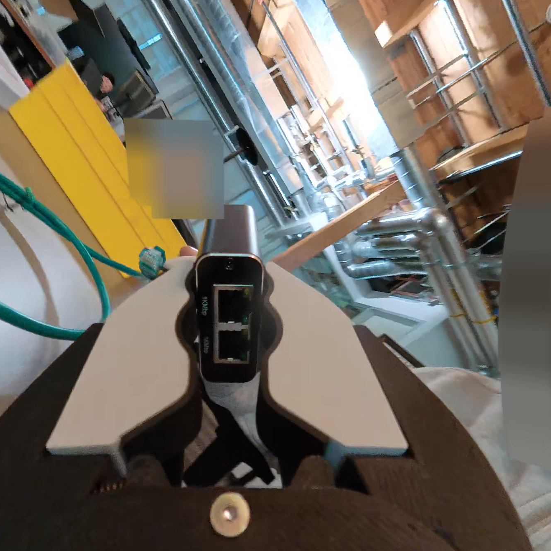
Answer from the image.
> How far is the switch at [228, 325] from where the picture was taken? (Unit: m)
Roughly 0.112m from the viewpoint.
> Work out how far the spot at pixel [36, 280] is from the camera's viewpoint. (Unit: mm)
Approximately 213mm.
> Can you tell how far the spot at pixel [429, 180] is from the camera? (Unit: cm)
The camera is 294.4cm from the spot at pixel [429, 180].
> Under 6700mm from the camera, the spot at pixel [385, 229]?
yes
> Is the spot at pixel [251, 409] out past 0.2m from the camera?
yes
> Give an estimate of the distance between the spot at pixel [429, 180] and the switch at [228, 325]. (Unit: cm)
That's roughly 318.9cm.
